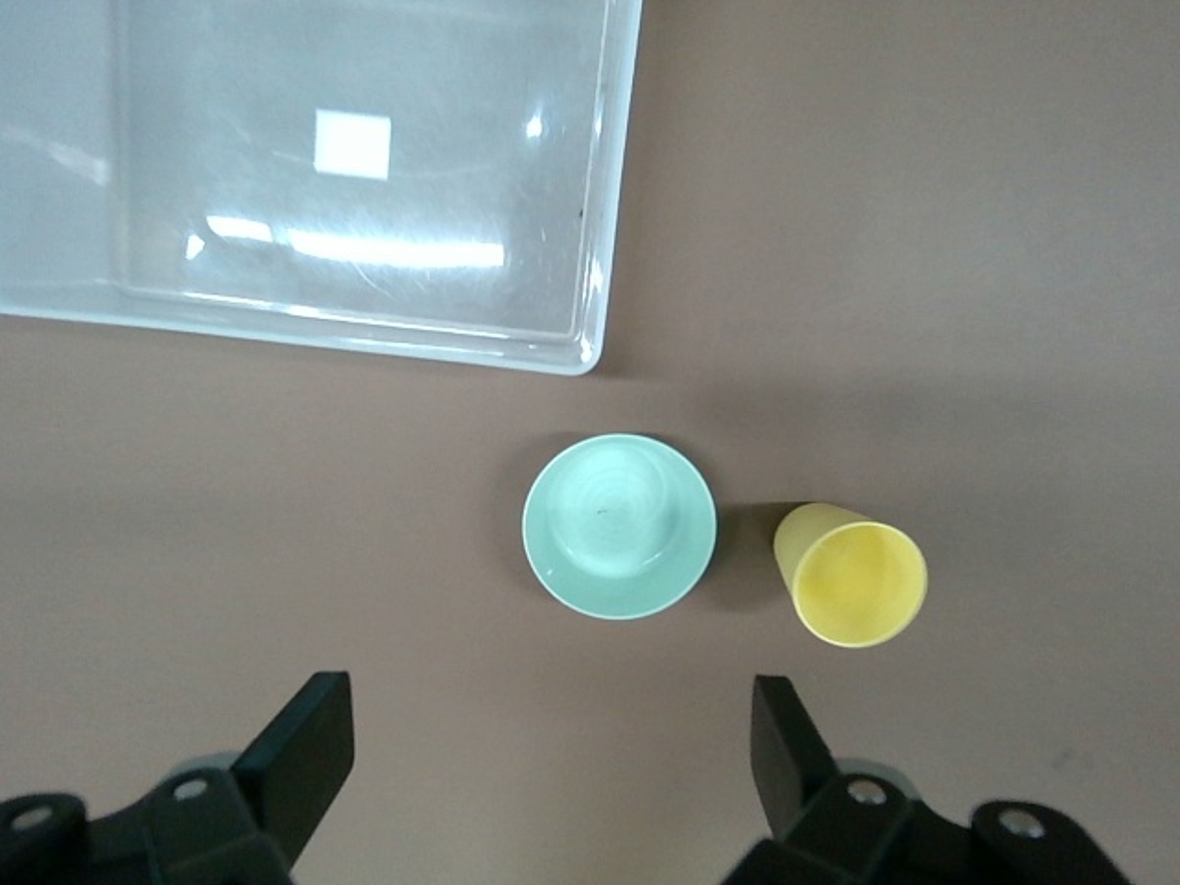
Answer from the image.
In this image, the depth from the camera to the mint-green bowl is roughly 48 centimeters.
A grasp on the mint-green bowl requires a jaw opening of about 12 centimeters.
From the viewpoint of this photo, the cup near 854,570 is 46 centimeters away.
